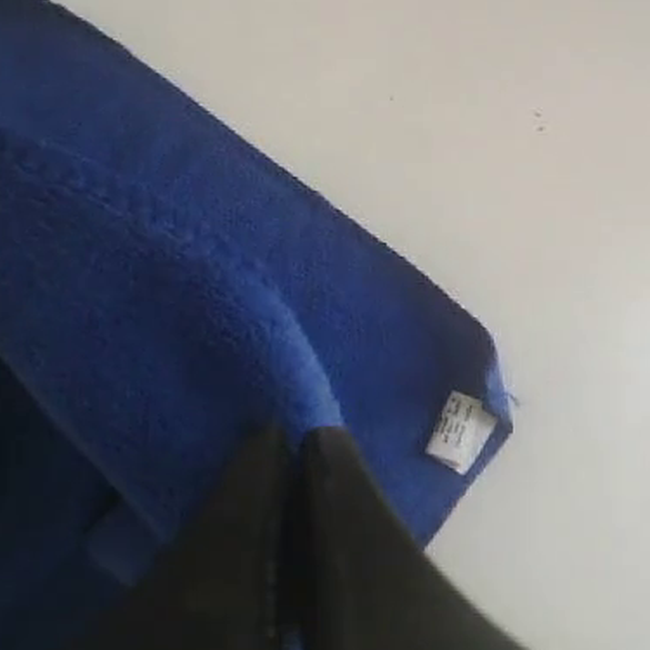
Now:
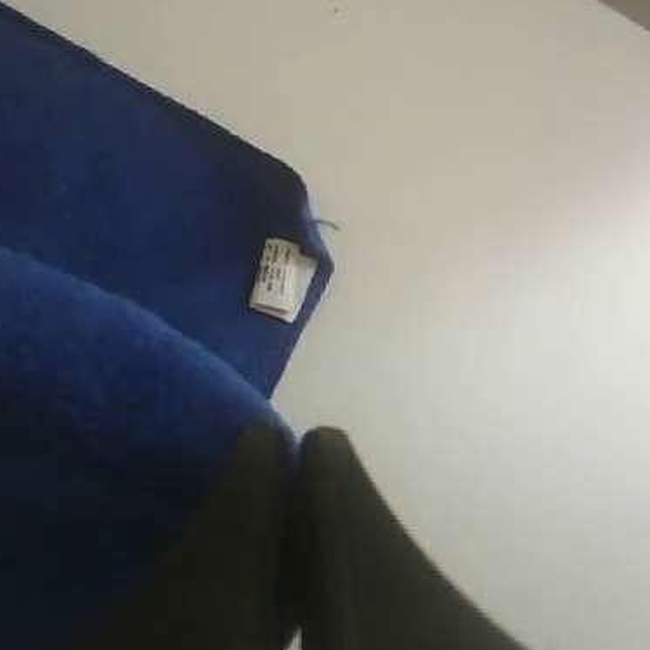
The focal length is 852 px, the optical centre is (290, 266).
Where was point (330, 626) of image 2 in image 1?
on the gripper
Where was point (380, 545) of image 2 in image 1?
on the gripper
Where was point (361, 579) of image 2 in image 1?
on the gripper
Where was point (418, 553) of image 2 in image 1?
on the gripper
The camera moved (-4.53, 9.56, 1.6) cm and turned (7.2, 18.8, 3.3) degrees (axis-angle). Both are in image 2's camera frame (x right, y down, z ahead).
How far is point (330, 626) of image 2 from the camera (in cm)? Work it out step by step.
Match in image 1: it moves with the camera, so can't triangulate
Depth by eye ~ 7.3 cm
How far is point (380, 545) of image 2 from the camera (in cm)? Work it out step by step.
Match in image 1: it moves with the camera, so can't triangulate
Depth by eye ~ 8.6 cm
